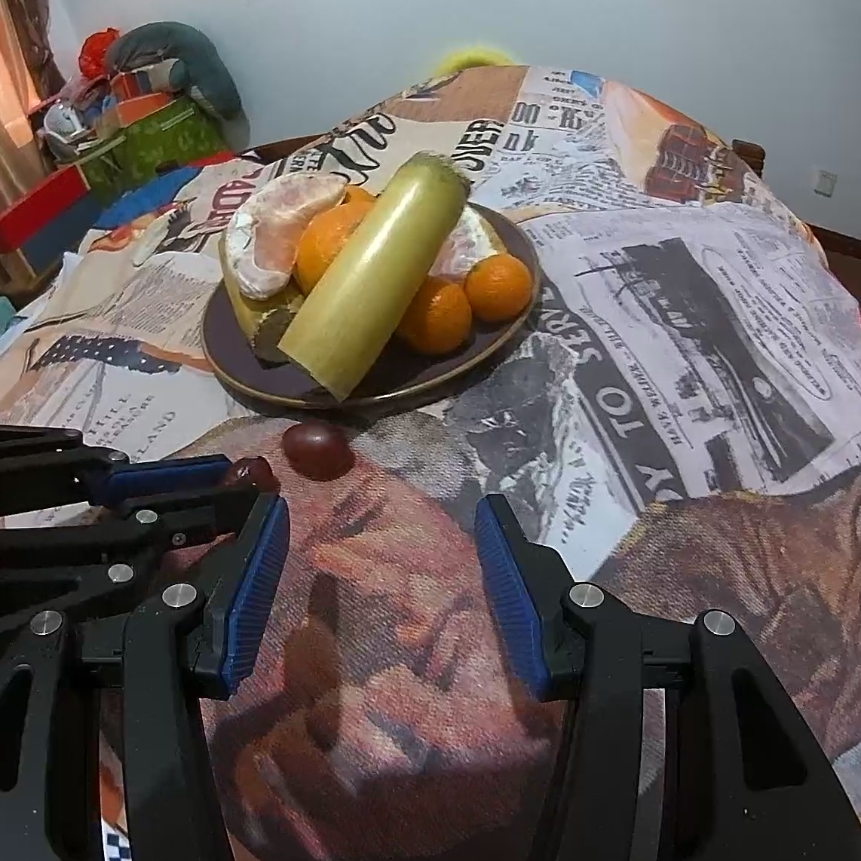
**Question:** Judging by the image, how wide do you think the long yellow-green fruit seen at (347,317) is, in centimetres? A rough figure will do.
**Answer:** 3

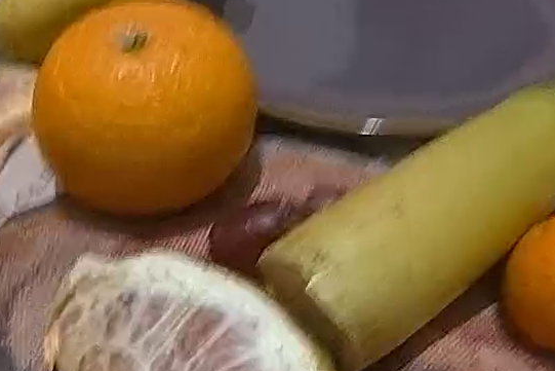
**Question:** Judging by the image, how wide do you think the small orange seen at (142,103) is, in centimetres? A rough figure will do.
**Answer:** 6

